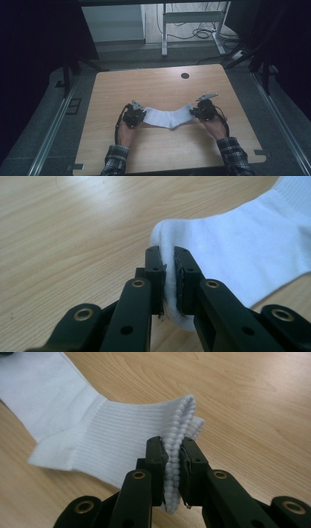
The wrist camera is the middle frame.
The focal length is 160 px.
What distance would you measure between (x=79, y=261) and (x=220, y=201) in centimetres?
17.3

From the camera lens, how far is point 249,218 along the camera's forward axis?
0.163 meters

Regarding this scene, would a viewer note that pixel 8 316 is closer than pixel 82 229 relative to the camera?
Yes

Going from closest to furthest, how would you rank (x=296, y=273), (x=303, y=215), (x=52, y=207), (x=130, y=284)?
(x=130, y=284), (x=296, y=273), (x=303, y=215), (x=52, y=207)

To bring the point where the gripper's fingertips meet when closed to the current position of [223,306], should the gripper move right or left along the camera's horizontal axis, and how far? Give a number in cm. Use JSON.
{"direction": "right", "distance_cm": 1.7}

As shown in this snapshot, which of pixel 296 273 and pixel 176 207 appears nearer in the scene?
pixel 296 273

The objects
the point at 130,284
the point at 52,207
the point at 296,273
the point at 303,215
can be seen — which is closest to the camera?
the point at 130,284

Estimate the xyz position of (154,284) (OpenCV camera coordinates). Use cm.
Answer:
(-0.1, 1.0, 8.4)

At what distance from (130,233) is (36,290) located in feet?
0.340

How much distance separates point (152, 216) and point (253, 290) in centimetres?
12.4

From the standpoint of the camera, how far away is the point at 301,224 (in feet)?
0.511

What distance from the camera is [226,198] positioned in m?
0.192

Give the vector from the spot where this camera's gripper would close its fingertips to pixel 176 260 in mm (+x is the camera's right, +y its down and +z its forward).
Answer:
(3, -4, -9)

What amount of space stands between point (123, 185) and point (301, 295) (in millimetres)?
223

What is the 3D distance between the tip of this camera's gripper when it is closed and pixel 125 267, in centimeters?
5.7

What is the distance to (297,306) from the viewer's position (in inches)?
5.23

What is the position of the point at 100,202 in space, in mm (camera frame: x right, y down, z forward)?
(-68, -75, 194)

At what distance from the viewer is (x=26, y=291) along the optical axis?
0.475 ft

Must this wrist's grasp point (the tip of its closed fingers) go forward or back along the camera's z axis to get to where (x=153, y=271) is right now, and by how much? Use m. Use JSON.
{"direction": "back", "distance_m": 0.029}

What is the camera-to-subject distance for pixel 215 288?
7.4 centimetres

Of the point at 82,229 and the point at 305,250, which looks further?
the point at 82,229

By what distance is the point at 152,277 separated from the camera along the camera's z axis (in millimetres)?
83

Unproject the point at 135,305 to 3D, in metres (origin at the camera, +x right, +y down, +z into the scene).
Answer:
(-0.008, 0.017, 0.064)

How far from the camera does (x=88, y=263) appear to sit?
15.6 cm

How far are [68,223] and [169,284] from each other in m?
0.148

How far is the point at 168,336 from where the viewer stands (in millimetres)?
125

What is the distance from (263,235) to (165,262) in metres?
0.110
